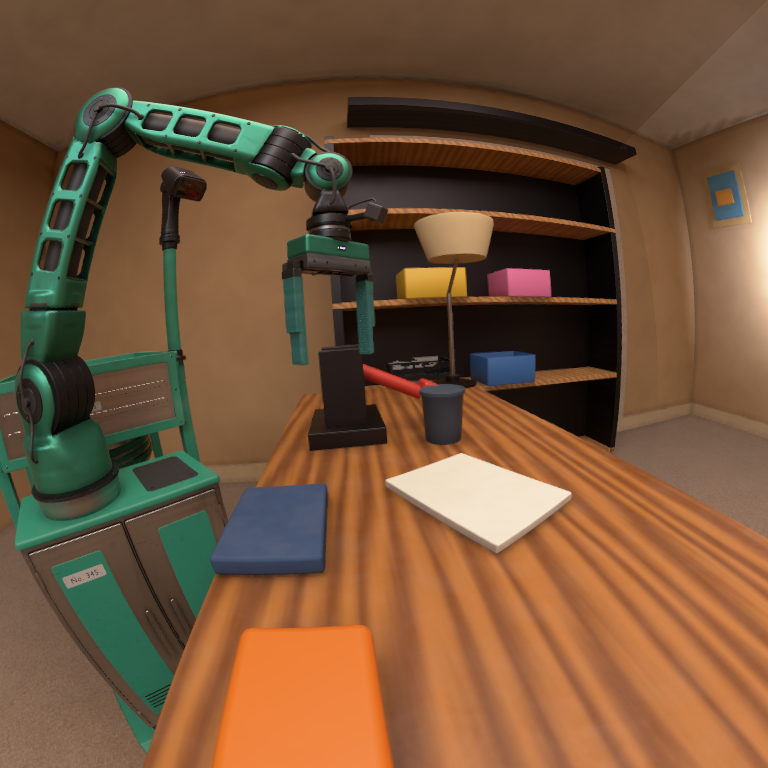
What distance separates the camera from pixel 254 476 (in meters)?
2.27

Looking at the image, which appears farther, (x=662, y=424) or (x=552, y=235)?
(x=662, y=424)

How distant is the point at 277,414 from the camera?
226.8cm

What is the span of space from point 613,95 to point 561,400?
267.2 cm

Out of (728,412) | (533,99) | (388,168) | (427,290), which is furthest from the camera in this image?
(728,412)

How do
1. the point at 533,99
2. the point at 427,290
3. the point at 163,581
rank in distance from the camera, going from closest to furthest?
the point at 163,581 < the point at 427,290 < the point at 533,99

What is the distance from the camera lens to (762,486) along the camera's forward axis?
120.5 cm

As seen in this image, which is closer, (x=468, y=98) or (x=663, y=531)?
(x=663, y=531)

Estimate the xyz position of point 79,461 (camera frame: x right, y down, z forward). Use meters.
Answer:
(-0.469, 0.119, 0.383)

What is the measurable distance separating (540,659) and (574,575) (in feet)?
0.41

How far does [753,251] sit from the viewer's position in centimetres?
170.3

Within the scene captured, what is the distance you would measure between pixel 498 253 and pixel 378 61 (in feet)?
5.47

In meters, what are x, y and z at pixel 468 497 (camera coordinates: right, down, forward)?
(0.126, 0.169, 0.490)

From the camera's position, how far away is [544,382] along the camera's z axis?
1964 mm

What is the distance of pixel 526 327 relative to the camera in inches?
87.65

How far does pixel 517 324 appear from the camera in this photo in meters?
2.21

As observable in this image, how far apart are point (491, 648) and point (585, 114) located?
12.256 ft

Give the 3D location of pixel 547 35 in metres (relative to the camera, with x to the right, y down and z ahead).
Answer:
(1.063, -2.266, 1.263)

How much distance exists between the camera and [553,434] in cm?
75.1

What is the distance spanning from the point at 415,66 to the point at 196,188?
7.522ft

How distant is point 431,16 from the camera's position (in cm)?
124.3

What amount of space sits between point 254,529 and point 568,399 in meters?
2.50

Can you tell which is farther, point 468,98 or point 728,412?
point 728,412
